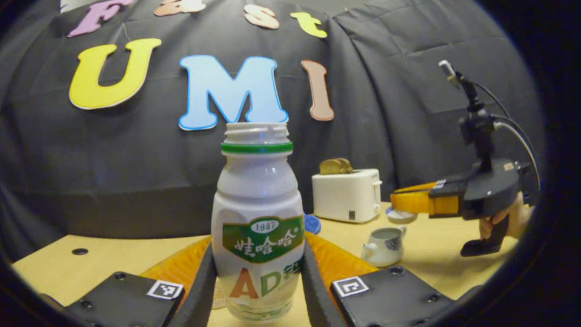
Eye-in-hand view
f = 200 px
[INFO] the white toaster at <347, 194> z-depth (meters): 0.574
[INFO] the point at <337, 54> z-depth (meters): 0.910
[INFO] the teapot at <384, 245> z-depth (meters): 0.286
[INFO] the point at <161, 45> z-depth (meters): 0.471
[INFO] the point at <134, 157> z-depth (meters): 0.439
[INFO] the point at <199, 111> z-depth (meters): 0.542
